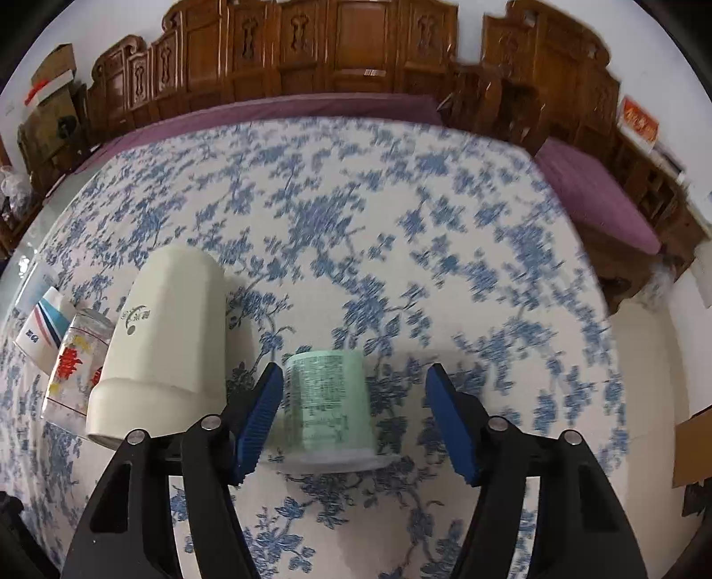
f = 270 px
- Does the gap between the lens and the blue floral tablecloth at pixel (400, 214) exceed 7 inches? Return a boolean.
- true
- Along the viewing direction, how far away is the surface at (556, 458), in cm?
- 5.4 centimeters
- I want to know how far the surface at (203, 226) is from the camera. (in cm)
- 26.2 centimeters
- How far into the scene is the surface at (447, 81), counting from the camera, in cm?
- 72.3 centimeters
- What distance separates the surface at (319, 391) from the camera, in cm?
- 12.2 centimeters
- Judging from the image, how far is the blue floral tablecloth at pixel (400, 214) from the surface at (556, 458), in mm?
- 253 millimeters
